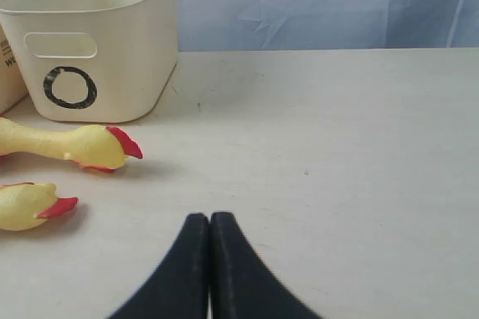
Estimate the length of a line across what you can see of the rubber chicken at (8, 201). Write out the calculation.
True span ≈ 3.9 cm
Opposite edges: (6, 185), (13, 230)
Apparent span = √((13 - 6)² + (230 - 185)²) = 46 px
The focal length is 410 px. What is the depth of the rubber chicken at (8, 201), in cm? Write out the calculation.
Distance = focal length · true span / apparent span = 410 · 3.9 / 46 = 34.8 cm
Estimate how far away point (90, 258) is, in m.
0.338
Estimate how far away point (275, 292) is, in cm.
7.6
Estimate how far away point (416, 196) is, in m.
0.378
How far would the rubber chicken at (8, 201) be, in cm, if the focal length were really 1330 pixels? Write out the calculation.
Distance = focal length · true span / apparent span = 1330 · 3.9 / 46 = 112.8 cm
